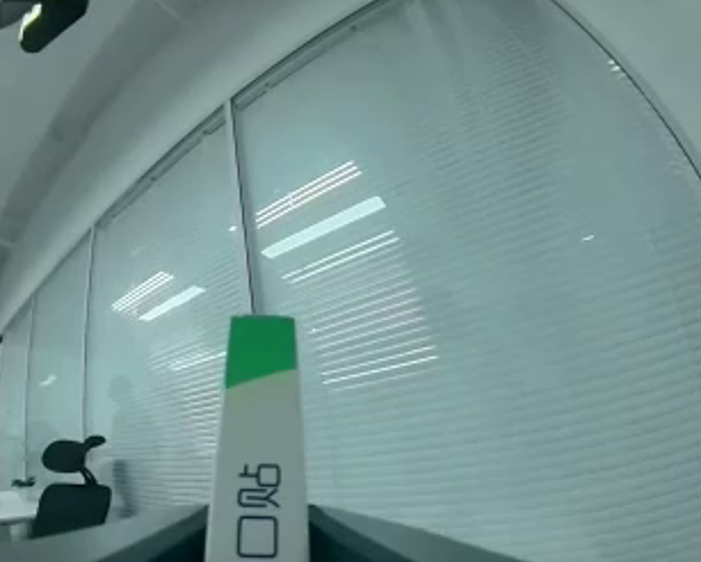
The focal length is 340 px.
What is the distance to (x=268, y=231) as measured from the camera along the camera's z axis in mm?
974

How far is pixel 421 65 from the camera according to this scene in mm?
908

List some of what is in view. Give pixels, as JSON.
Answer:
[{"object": "bandage box", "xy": [261, 544]}]

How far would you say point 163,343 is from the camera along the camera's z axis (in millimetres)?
1054

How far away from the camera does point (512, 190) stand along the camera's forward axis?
0.728m

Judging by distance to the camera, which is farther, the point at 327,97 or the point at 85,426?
the point at 85,426

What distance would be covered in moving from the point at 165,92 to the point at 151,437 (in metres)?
1.612

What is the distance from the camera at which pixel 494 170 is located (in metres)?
0.755

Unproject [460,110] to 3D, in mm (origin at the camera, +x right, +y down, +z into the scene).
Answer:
(272, -407, 824)

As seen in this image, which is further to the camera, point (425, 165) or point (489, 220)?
point (425, 165)

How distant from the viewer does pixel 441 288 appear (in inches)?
28.99

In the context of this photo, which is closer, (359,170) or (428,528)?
(428,528)

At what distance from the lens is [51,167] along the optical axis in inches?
79.53

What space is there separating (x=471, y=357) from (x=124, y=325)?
1265 mm

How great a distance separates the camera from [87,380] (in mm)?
1238

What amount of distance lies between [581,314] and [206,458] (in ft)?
3.216

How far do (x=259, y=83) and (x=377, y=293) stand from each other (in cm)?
91.3

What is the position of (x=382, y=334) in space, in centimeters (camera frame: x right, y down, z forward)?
(7.2, 11.6, 76.0)
